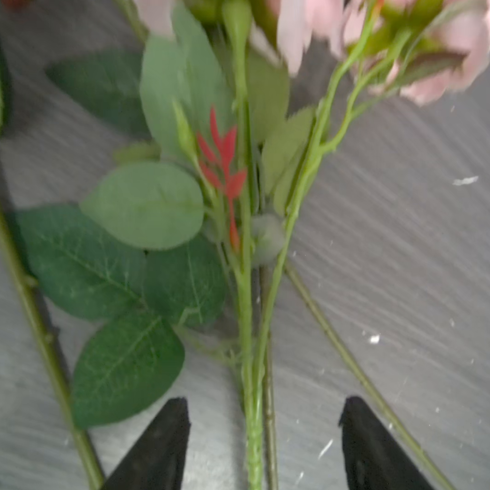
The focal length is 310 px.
### The arm sets a ruler down so it separates the thin green stem at (46, 341) from the pink bloom at (473, 32). Which side of the ruler is the thin green stem at (46, 341) on in the image, left or right?
left

### With a horizontal ruler's zero at the left edge of the photo, which has the smaller reading, the pink bloom at (473, 32) or the thin green stem at (46, 341)?
the thin green stem

